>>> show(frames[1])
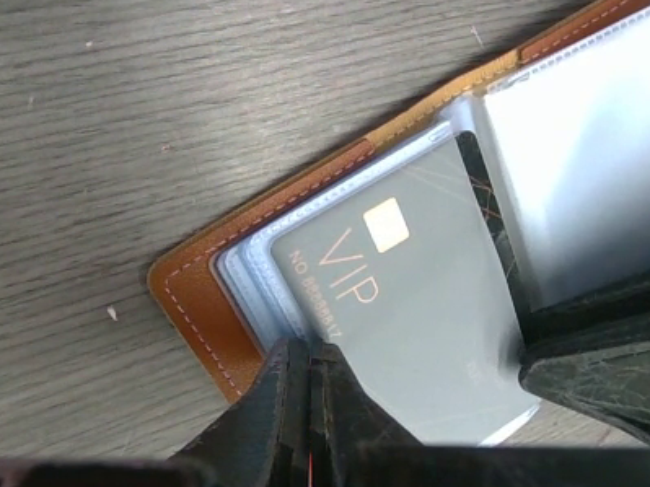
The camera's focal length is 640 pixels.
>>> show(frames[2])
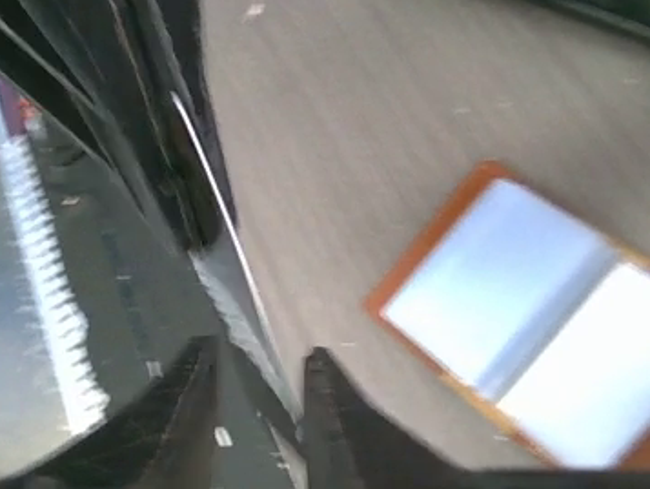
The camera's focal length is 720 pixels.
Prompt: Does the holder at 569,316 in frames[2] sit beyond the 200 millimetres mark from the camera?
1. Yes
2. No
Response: 1.

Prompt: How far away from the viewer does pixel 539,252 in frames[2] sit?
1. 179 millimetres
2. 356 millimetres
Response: 2.

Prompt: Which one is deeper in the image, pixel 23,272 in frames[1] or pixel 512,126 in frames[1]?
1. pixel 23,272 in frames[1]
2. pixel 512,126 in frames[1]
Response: 2.

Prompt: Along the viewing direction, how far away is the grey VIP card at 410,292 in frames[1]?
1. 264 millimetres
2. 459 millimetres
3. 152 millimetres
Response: 3.

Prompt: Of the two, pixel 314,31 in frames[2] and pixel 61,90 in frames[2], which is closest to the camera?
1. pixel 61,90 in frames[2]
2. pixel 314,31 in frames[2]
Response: 1.

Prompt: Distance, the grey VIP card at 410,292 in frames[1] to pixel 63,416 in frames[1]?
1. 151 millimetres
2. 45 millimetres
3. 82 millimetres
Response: 3.

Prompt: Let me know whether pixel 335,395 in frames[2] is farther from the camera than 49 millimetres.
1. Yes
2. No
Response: 1.

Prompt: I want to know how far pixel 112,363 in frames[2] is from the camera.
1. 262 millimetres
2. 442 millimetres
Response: 2.

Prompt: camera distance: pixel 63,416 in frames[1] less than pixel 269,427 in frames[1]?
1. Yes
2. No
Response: 2.

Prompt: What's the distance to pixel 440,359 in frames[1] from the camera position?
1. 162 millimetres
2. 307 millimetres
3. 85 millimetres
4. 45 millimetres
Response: 1.

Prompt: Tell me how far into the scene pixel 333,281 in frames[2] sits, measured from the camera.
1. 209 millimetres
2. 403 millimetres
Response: 2.

